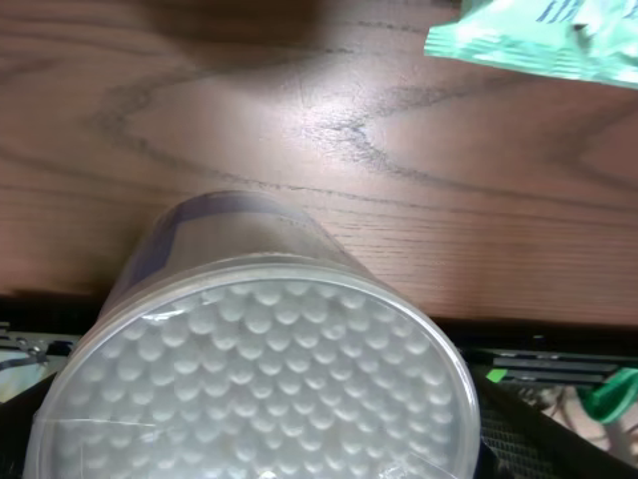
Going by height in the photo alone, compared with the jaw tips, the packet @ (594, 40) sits higher.
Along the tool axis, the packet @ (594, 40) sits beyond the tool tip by 7.7 cm.
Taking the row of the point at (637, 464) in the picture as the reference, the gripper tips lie above it.
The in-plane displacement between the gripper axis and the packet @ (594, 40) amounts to 10.5 cm right and 6.9 cm up.
